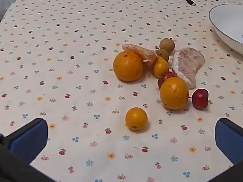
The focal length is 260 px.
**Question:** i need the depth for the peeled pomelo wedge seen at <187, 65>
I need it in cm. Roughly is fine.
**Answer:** Depth: 37 cm.

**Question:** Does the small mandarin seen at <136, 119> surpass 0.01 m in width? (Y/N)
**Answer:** Y

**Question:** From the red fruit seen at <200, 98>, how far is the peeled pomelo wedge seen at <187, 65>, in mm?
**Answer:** About 75 mm apart.

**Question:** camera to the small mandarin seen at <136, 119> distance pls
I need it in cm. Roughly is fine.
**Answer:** 27 cm, roughly.

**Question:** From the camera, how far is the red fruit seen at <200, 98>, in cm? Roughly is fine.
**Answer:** Roughly 30 cm from the viewpoint.

